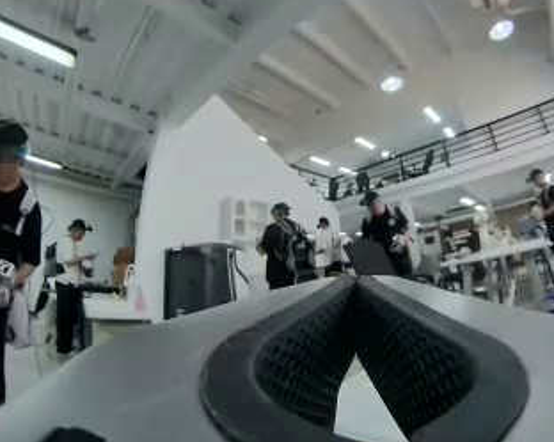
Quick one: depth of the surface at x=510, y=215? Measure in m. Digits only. 5.99
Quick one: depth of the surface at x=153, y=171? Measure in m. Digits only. 2.85
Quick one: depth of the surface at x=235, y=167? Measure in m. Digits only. 4.34
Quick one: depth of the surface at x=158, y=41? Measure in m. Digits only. 1.95
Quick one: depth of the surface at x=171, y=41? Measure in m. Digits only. 1.95
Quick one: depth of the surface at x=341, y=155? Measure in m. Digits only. 8.47
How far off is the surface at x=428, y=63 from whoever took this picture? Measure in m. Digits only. 5.48
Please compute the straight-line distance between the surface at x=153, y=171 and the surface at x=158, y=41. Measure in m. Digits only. 1.34
